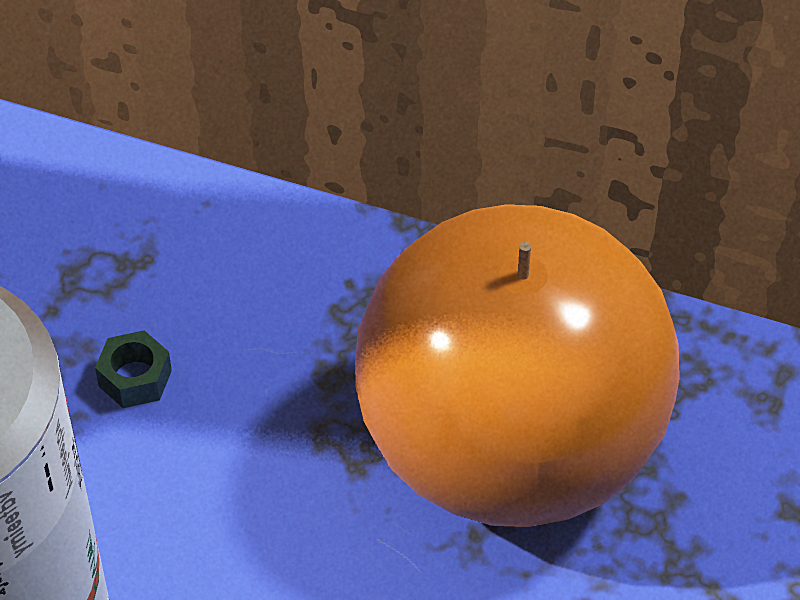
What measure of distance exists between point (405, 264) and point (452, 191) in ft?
1.941

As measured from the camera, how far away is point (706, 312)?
0.567m

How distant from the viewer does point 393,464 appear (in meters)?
0.506

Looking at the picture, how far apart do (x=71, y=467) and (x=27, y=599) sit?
1.06 inches

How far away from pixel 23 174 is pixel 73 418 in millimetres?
81

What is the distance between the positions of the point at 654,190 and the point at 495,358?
57.0cm

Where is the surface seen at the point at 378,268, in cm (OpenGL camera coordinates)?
(-0.6, 0.8, -57.5)

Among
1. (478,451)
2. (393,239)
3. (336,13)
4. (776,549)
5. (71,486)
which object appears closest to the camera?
(71,486)

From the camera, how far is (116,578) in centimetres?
52.1

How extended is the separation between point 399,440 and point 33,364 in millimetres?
122

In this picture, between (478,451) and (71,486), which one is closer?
(71,486)

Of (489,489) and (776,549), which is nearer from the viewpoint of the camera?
(489,489)

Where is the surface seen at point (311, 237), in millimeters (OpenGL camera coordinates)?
(-23, 16, -582)

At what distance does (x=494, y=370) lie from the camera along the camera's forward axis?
47.9 cm

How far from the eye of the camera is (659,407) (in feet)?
1.629

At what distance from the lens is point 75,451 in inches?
16.39

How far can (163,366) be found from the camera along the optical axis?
1.794ft

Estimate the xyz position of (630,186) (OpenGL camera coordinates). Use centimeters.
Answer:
(10.8, 5.3, -104.2)

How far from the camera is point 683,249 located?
106.3 cm

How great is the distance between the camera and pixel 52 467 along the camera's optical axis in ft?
1.309

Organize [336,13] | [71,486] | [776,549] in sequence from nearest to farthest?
[71,486], [776,549], [336,13]

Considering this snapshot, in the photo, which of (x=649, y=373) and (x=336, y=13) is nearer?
(x=649, y=373)

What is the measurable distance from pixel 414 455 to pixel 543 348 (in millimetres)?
39
